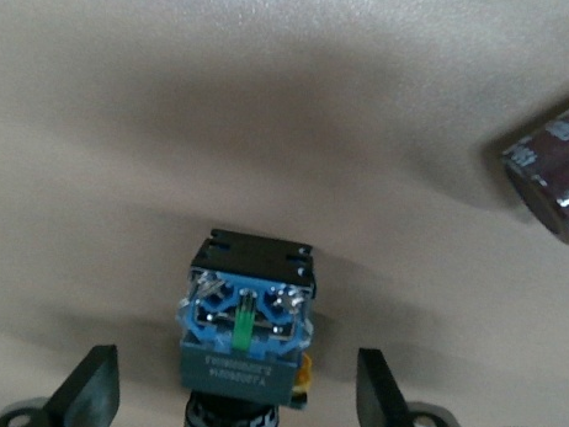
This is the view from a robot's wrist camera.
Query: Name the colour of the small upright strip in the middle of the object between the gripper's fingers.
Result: The strip is green.
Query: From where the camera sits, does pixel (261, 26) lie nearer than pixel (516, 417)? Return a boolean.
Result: True
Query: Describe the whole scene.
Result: A small blue and black electrical-looking component with a clear section sits near the bottom centre, between two black gripper fingers, over a plain pale surface. Part of a dark, worn, reddish-brown object shows at the right edge. Soft shadows fall across the surface.
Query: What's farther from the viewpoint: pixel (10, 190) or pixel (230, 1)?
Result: Pixel (10, 190)
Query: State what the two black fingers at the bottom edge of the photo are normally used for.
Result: They are normally used to grasp and hold objects.
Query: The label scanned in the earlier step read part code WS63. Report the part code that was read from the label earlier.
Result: WS63
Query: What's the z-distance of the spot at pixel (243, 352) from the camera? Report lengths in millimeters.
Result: 131mm
